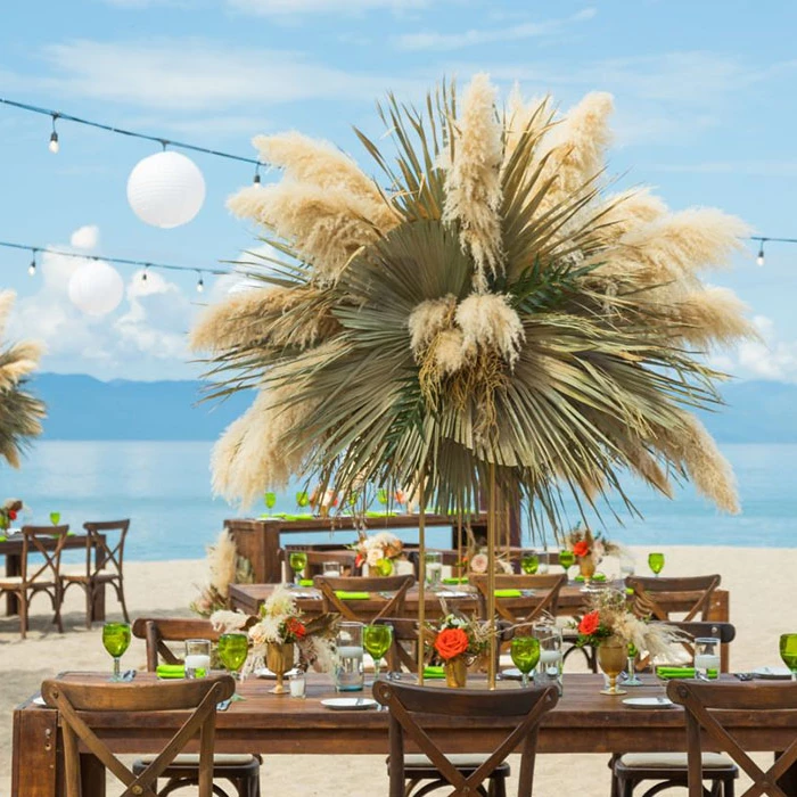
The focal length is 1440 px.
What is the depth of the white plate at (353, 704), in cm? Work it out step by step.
Opposite edges: (321, 704), (379, 704)
Physical span ≈ 14.9 cm
Span in the image = 379 - 321 = 58 px
Distance from the camera = focal length · physical span / span in the image = 1440 · 14.9 / 58 = 369.9 cm
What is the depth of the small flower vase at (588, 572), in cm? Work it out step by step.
Opposite edges: (583, 555), (589, 588)
Physical span ≈ 18.1 cm
Span in the image = √((589 - 583)² + (588 - 555)²) = 34 px
Distance from the camera = focal length · physical span / span in the image = 1440 · 18.1 / 34 = 766.6 cm
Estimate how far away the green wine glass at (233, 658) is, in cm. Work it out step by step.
Opposite edges: (235, 632), (235, 678)
Physical span ≈ 12.8 cm
Span in the image = 678 - 632 = 46 px
Distance from the camera = focal length · physical span / span in the image = 1440 · 12.8 / 46 = 400.7 cm
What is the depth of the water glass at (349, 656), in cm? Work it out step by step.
Opposite edges: (349, 621), (349, 692)
Physical span ≈ 19.6 cm
Span in the image = 692 - 621 = 71 px
Distance from the camera = focal length · physical span / span in the image = 1440 · 19.6 / 71 = 397.5 cm
